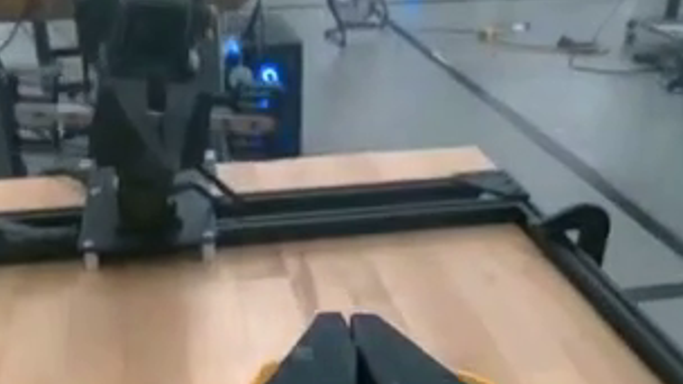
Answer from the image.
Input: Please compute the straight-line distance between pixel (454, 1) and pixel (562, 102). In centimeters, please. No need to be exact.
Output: Best guess: 165 centimeters.
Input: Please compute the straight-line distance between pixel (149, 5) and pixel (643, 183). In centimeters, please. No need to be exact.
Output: Best guess: 276 centimeters.
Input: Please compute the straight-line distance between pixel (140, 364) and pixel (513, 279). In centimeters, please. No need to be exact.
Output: Best guess: 33 centimeters.
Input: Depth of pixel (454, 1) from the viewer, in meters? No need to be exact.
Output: Its depth is about 5.10 meters.
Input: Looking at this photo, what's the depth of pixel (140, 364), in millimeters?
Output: Somewhere near 527 millimeters.
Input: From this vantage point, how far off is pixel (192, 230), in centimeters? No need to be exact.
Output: Somewhere near 67 centimeters.
